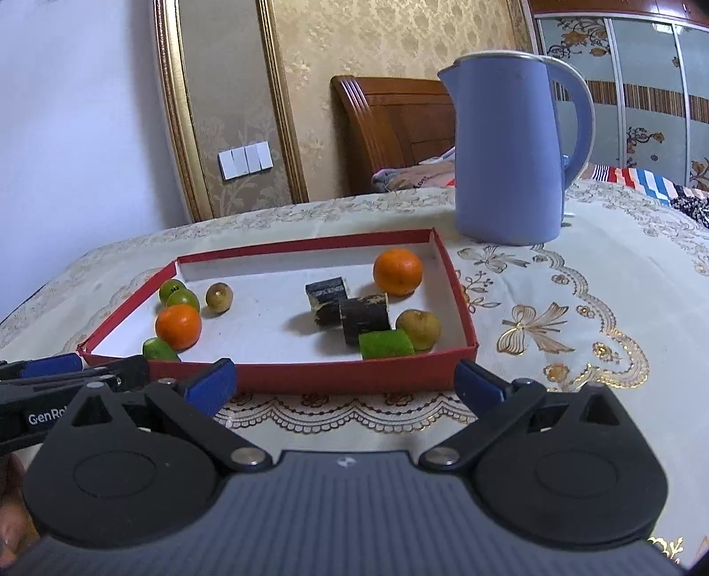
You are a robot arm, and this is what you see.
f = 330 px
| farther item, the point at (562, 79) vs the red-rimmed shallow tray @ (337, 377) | point at (562, 79) |
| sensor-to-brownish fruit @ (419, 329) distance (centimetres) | 21.0 |
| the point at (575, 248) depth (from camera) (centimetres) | 31.8 |
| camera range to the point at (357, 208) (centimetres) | 56.2 |
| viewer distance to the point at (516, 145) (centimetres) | 31.2 |
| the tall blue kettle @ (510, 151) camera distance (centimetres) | 31.7 |
